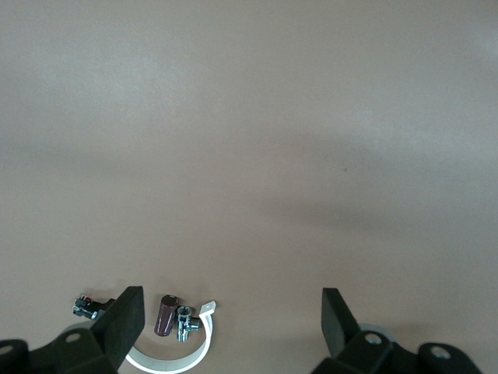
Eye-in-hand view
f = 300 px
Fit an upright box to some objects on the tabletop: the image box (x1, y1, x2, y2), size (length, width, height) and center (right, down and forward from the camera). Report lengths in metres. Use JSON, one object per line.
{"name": "silver metal fitting", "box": [177, 305, 201, 342], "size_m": [0.060, 0.037, 0.019], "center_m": [-0.102, 0.231, 0.509]}

